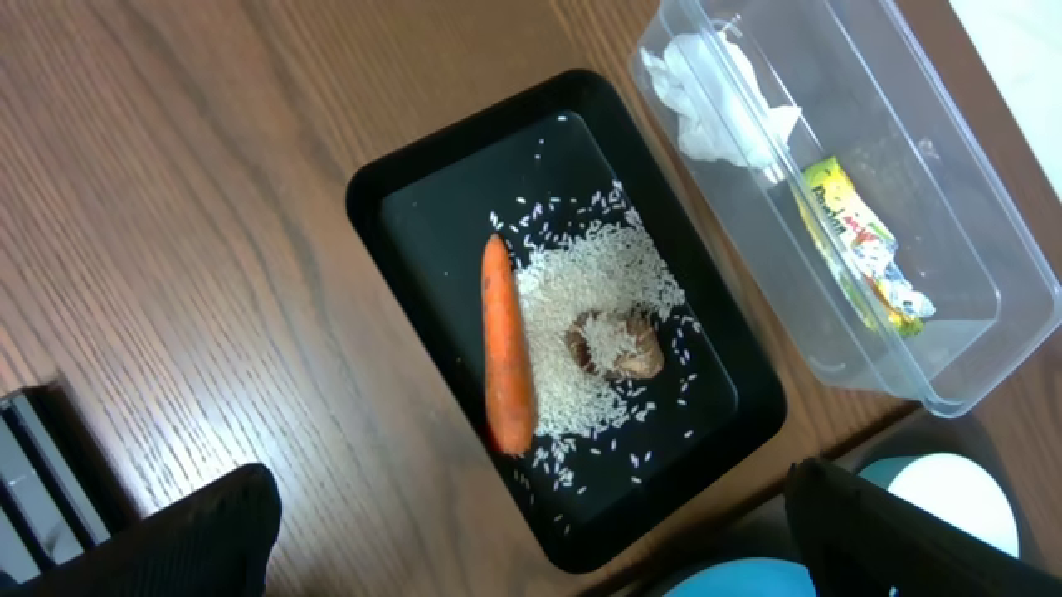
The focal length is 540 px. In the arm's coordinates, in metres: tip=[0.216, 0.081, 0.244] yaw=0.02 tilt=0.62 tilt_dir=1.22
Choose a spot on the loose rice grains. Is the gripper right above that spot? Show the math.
Loose rice grains: at (579, 272)
Where the gripper would land: (433, 397)
Offset right in the picture ≈ 0.095 m
Offset up in the picture ≈ 0.084 m
Picture right, in the arm's axes = (cos(yaw), sin(yaw)) = (cos(0.02), sin(0.02)) = (1.000, 0.020)
Picture up, in the arm's axes = (-sin(yaw), cos(yaw)) = (-0.020, 1.000)
Move = offset right · picture right + offset up · picture up = 0.095 · (1.000, 0.020) + 0.084 · (-0.020, 1.000) = (0.093, 0.086) m
Goal = tip + move = (0.216, 0.081) + (0.093, 0.086) = (0.309, 0.167) m
Length of the move = √(0.093² + 0.086²) = 0.127 m
Lined up (within 0.02 m)? 0.127 ≥ 0.02, so no
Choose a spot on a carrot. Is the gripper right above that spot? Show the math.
Carrot: at (505, 365)
Where the gripper would land: (433, 397)
Offset right in the picture ≈ 0.040 m
Offset up in the picture ≈ 0.021 m
Picture right, in the arm's axes = (cos(yaw), sin(yaw)) = (cos(0.02), sin(0.02)) = (1.000, 0.020)
Picture up, in the arm's axes = (-sin(yaw), cos(yaw)) = (-0.020, 1.000)
Move = offset right · picture right + offset up · picture up = 0.040 · (1.000, 0.020) + 0.021 · (-0.020, 1.000) = (0.040, 0.022) m
Goal = tip + move = (0.216, 0.081) + (0.040, 0.022) = (0.256, 0.103) m
Length of the move = √(0.040² + 0.022²) = 0.046 m
Lined up (within 0.02 m)? 0.046 ≥ 0.02, so no
